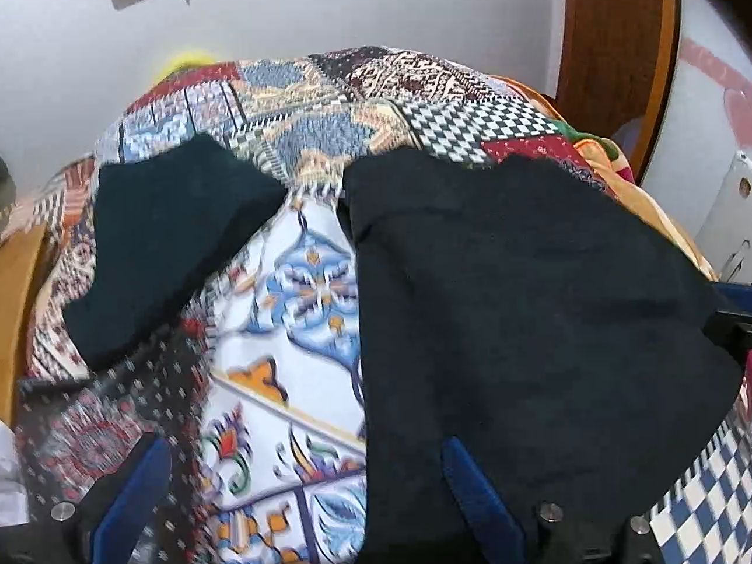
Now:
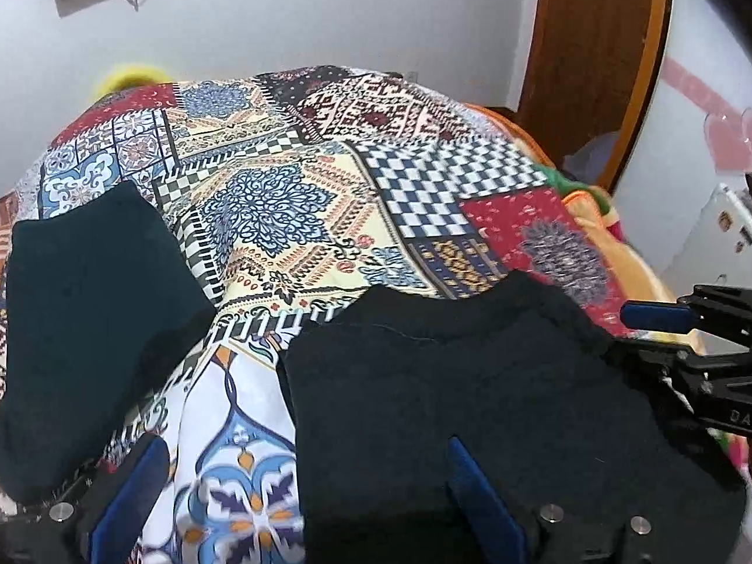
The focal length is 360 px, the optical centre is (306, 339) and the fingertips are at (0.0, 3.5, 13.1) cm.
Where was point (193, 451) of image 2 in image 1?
[273, 257]
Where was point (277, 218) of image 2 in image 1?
[333, 141]
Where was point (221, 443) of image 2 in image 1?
[294, 249]
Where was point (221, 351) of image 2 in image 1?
[295, 201]
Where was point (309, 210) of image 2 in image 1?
[357, 137]
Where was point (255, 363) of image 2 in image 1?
[320, 207]
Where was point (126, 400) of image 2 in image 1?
[208, 264]
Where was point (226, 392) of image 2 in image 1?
[299, 222]
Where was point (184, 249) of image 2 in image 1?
[258, 168]
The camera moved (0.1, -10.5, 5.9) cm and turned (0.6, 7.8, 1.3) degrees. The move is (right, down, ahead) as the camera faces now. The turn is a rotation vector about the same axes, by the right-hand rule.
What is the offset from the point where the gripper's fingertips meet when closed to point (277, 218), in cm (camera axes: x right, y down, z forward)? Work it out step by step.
Match in image 1: (333, 141)
Lens distortion: too large to triangulate
Depth by eye ≈ 27.6 cm
Right of the camera ≈ -2.3 cm
Down from the camera ≈ -9.7 cm
Offset = (right, down, depth) − fingertips = (-2.3, -9.7, 27.6) − (0.0, 3.5, 13.1) = (-2.3, -13.2, 14.5) cm
Between the fingers? no
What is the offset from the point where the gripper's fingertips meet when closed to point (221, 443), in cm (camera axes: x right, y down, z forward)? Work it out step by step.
Match in image 1: (294, 249)
Lens distortion: small
With the camera's turn undone = (294, 249) rotated by (-0.6, -7.8, -1.3) degrees = (242, 253)
Shift in y = 253 − 443 = -190 px
Pixels from centre = 253 − 339 = -86 px
Depth = (focal length × move down − pixels from centre × move ahead) / shift = (360 × (-10.5) − (-86) × 5.9) / (-190) = (-3780 − (-507.4)) / (-190) = -3272.6 / (-190) = 17.2 cm
Right of the camera ≈ -4.3 cm
Down from the camera ≈ 5.2 cm
Offset = (right, down, depth) − fingertips = (-4.3, 5.2, 17.2) − (0.0, 3.5, 13.1) = (-4.3, 1.7, 4.1) cm
Between the fingers? no
